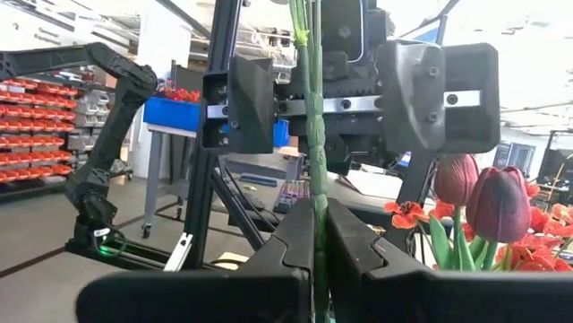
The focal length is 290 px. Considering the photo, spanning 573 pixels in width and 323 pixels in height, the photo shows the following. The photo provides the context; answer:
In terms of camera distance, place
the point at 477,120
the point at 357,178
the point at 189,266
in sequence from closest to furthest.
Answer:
the point at 477,120 → the point at 189,266 → the point at 357,178

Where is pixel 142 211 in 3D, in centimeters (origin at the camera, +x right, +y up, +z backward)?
(-159.4, -52.2, -308.7)

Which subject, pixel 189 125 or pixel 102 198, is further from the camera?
pixel 189 125

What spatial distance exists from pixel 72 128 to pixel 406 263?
3848 millimetres

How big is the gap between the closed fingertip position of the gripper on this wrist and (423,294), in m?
0.07

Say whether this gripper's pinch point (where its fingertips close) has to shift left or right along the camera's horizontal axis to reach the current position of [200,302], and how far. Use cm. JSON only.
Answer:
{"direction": "left", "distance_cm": 2.1}

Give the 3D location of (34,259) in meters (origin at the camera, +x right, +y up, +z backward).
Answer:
(-1.723, -0.650, -1.918)

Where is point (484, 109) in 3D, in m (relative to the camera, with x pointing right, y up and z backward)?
(0.106, 0.029, -0.157)

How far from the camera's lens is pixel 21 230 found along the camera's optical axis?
2.25 m

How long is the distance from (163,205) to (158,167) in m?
0.81

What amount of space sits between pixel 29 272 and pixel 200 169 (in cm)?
206.8

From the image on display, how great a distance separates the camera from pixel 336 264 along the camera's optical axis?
0.08 m

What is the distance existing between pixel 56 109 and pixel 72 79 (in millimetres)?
355

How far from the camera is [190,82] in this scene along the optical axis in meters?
3.45

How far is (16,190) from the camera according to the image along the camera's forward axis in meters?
2.64

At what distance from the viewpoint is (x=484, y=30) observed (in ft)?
12.43

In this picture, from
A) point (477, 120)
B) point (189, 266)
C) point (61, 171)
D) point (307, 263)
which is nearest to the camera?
point (307, 263)

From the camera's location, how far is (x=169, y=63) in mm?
3717

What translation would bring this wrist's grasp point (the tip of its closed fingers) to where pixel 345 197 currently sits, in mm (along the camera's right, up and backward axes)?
(168, -98, -849)

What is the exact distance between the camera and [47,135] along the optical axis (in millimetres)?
2866

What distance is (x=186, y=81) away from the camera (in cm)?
344.4

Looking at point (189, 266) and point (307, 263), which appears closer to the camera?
point (307, 263)

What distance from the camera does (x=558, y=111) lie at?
3786 millimetres

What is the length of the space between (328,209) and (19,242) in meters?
2.86

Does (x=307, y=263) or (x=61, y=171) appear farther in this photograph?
(x=61, y=171)

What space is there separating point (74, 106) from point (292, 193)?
309.5 cm

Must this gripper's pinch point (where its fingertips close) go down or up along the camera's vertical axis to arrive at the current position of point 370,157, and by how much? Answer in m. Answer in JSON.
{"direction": "up", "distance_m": 0.022}
